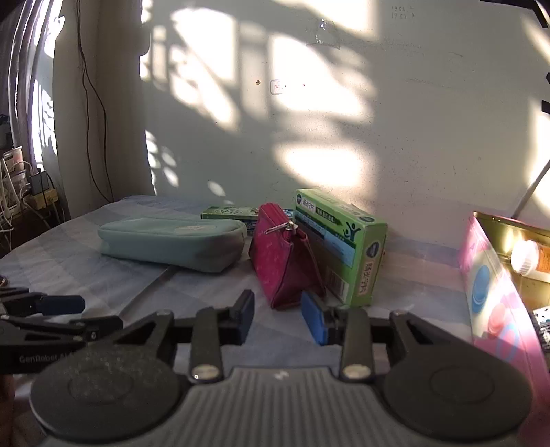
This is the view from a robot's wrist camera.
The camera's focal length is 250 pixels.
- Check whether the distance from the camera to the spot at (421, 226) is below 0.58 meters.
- yes
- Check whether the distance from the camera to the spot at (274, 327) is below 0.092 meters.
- no
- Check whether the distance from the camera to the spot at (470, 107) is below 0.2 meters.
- no
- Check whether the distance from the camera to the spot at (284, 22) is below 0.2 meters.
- no
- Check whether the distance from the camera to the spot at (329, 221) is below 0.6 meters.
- yes
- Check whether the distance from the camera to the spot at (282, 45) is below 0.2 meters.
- no
